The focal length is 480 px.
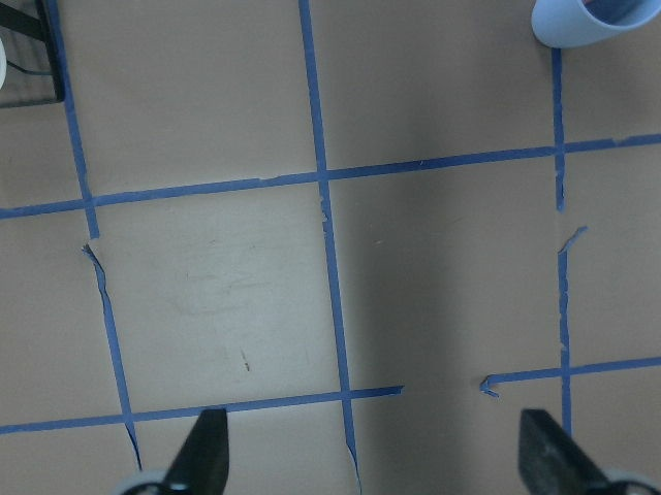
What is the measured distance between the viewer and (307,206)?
49.2 cm

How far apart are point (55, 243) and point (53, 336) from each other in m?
0.102

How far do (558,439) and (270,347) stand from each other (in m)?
0.416

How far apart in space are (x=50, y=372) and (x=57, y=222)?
167mm

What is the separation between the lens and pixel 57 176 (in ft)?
1.592

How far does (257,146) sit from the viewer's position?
48.2cm

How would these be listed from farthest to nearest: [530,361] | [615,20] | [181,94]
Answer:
[530,361], [181,94], [615,20]

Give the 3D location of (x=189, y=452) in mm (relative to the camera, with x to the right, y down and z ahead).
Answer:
(-36, 51, 119)

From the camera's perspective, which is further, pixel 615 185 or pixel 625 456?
pixel 625 456

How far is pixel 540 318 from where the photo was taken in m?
0.513

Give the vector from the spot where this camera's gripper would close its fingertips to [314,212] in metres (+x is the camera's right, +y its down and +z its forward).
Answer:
(-0.033, -0.093, 0.333)

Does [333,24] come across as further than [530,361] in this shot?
No

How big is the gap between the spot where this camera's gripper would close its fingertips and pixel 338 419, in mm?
393

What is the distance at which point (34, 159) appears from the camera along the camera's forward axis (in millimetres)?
482

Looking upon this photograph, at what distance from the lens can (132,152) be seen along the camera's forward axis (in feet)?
1.581

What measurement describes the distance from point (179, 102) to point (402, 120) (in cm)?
22.3

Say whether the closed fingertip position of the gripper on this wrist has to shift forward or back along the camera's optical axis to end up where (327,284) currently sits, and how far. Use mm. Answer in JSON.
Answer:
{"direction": "forward", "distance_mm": 345}

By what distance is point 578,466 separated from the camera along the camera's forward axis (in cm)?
11.3

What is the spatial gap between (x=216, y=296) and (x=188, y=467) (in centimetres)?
40.4

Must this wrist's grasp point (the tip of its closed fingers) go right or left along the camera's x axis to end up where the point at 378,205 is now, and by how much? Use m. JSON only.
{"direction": "right", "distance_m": 0.033}

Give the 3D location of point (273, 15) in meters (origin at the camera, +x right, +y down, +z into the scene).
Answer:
(-0.060, -0.224, 0.462)

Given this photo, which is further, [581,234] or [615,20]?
[581,234]

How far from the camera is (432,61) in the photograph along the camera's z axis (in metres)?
0.470

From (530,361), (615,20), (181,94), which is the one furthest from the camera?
(530,361)

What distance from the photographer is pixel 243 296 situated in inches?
19.96

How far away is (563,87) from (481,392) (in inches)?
13.02

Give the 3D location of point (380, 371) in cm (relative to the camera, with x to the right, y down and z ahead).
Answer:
(5.0, 13.7, 52.2)
